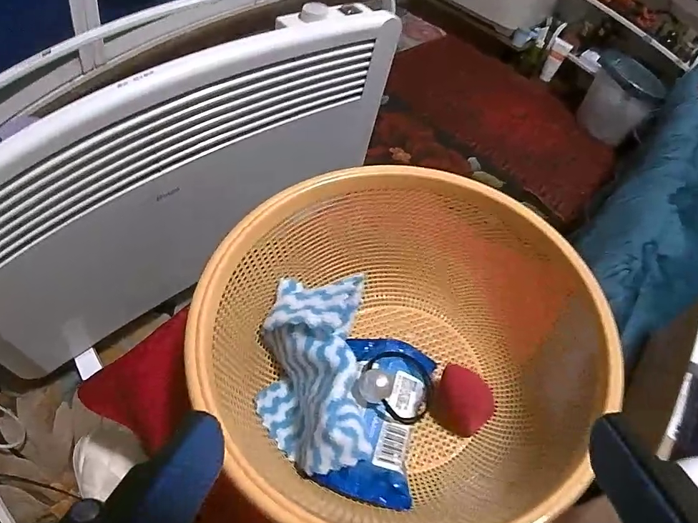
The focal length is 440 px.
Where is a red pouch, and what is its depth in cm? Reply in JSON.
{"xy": [466, 398], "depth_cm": 30.8}
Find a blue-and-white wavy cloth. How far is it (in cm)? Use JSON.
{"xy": [312, 365], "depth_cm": 27.6}
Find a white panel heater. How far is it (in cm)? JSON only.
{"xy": [141, 171], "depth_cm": 43.4}
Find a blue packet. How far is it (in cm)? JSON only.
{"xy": [383, 458], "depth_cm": 26.5}
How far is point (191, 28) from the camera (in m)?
1.036
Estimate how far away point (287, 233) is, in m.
0.300
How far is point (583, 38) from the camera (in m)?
1.422
